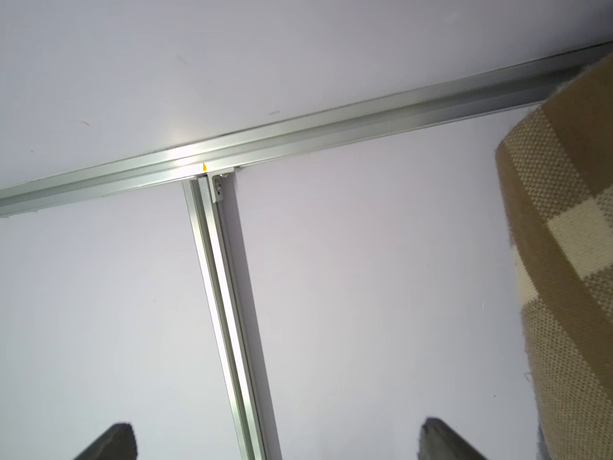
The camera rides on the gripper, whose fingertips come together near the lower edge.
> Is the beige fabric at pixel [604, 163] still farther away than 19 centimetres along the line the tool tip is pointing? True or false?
False.
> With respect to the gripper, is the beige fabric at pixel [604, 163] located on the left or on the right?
Right.
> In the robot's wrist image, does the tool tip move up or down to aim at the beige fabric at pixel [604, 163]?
Up.
